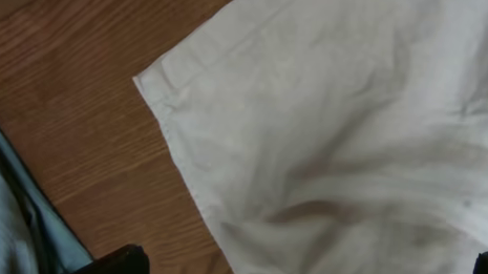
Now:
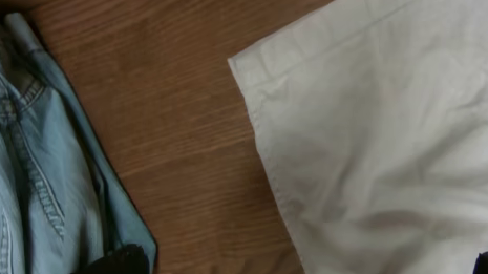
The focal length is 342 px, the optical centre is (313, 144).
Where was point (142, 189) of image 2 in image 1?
[76, 212]
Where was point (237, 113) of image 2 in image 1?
[152, 128]
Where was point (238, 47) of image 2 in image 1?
[144, 65]
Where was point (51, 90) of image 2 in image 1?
out of view
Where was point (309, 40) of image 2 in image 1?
[206, 49]
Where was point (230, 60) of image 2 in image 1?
[135, 78]
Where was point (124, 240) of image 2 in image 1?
[66, 265]
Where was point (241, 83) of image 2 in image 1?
[151, 99]
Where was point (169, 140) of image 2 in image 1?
[94, 162]
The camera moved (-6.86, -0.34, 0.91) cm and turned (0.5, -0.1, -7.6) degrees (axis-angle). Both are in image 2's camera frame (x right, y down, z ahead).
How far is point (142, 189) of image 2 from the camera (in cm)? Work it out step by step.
Same point in image 1: (76, 212)
Lens distortion: small
Without the rotation = (76, 212) rotated by (-0.5, 0.1, 7.6) degrees = (69, 183)
Parallax in x = 69 - 142 = -73 px
Pixels from centre = 69 - 313 = -244 px
Depth = (focal length · move right - pixels from centre · move ahead) / parallax = (342 · (-6.86) - (-244) · 0.91) / (-73) = (-2346.12 - (-222.04)) / (-73) = -2124.08 / (-73) = 29.1 cm
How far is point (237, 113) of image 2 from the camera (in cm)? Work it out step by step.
Same point in image 1: (152, 128)
Lens distortion: small
Without the rotation = (152, 128) rotated by (-0.5, 0.1, 7.6) degrees = (156, 110)
Parallax in x = 156 - 237 = -81 px
Pixels from centre = 156 - 313 = -157 px
Depth = (focal length · move right - pixels from centre · move ahead) / parallax = (342 · (-6.86) - (-157) · 0.91) / (-81) = (-2346.12 - (-142.87)) / (-81) = -2203.25 / (-81) = 27.2 cm
